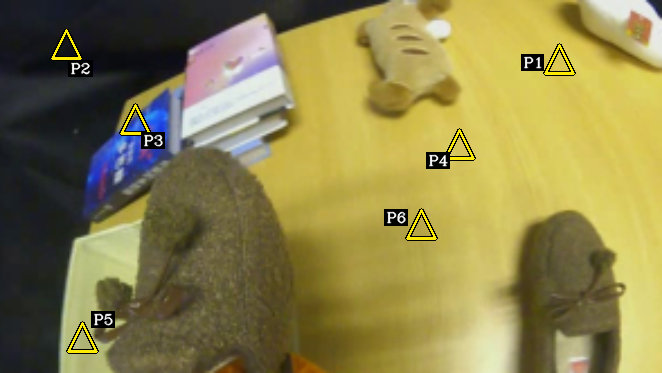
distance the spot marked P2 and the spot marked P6 86.5 centimetres
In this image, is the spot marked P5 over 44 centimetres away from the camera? No
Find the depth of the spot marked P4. 42.0 centimetres
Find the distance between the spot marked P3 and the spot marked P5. 47.7 centimetres
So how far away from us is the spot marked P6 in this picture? 38.9 centimetres
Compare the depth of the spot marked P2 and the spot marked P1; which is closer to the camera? The spot marked P1
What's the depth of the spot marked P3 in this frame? 60.4 centimetres
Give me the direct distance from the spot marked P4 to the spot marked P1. 24.1 centimetres
